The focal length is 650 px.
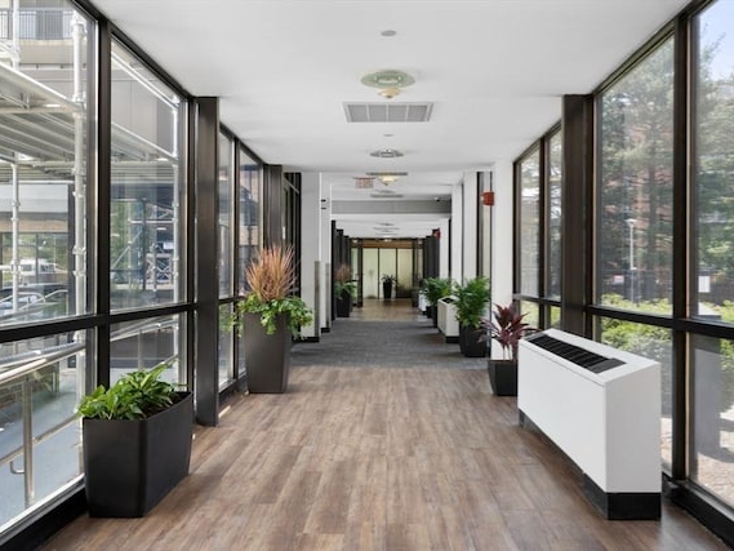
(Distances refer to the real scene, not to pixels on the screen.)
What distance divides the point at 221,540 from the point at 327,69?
117 inches

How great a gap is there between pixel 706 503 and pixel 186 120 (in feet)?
14.3

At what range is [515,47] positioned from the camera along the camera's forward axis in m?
3.89

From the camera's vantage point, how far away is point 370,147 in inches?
283

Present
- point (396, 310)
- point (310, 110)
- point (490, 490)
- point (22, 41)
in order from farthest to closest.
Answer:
point (396, 310) → point (310, 110) → point (490, 490) → point (22, 41)

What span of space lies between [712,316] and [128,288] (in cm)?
332

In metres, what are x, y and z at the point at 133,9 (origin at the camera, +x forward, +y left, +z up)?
(3.39, 1.22, 1.38)

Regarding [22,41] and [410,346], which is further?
[410,346]

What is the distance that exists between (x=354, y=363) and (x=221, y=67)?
4909mm

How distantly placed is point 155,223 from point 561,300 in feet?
10.0

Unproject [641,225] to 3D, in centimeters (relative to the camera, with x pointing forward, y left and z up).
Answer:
(403, -169, 31)

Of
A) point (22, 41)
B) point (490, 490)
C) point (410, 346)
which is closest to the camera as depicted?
point (22, 41)

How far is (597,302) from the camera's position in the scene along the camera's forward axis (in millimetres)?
4818

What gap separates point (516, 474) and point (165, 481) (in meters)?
2.02

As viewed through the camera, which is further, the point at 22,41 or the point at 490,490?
the point at 490,490

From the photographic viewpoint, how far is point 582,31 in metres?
3.63

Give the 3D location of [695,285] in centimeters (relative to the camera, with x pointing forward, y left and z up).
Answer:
(333, -168, -5)

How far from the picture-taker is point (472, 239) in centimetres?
1011

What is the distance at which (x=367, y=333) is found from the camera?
40.9 feet

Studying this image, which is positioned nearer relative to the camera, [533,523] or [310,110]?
[533,523]

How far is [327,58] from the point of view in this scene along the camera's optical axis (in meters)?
4.14

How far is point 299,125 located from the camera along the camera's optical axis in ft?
20.1

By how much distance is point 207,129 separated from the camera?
5.14 m
